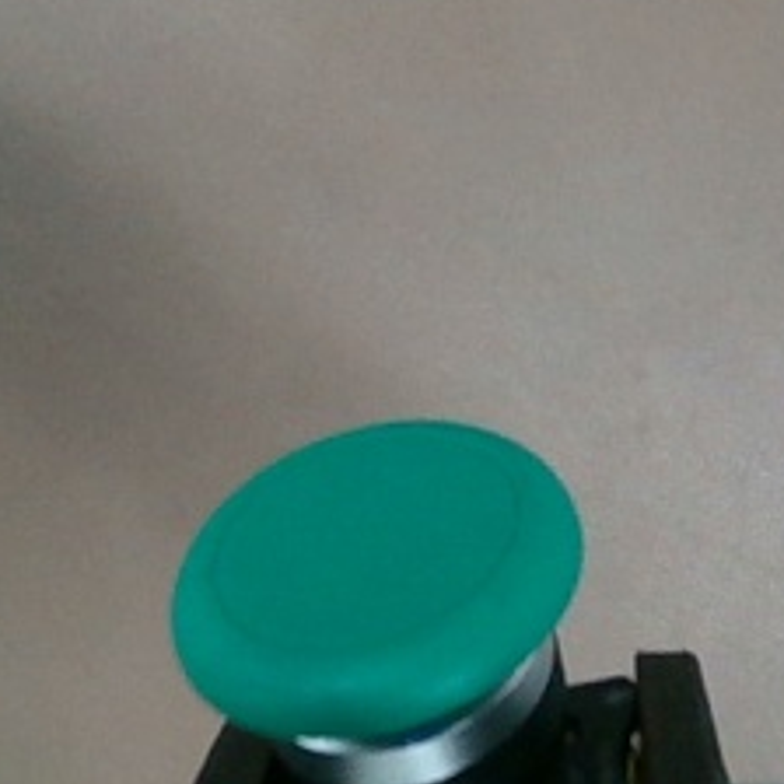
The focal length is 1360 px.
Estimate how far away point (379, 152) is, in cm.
38.6
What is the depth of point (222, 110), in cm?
38.0
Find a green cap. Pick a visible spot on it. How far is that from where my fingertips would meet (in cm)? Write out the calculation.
Where the fingertips would meet: pixel (475, 726), depth ≈ 16.4 cm
Green cap: pixel (390, 568), depth ≈ 12.6 cm
Ahead = object depth - fingertip depth = 12.6 - 16.4 = -3.8 cm
Right of the fingertips ≈ -0.5 cm
Down from the fingertips ≈ -2.9 cm
Distance = sqrt(ahead^2 + right^2 + down^2) = sqrt((-3.8)^2 + (-0.5)^2 + (-2.9)^2) = 4.8 cm
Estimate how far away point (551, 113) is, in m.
0.392
